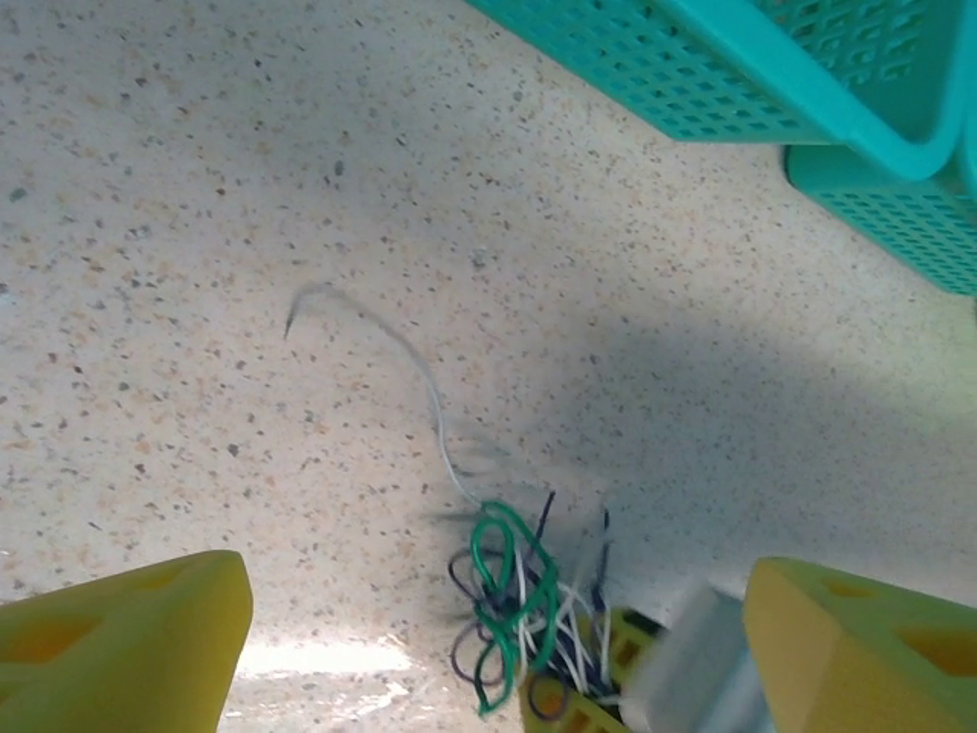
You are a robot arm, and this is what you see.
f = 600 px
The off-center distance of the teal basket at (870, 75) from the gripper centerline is 0.148 m right.
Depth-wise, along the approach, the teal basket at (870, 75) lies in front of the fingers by 0.197 m.
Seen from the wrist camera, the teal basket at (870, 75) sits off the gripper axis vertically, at 0.069 m up.
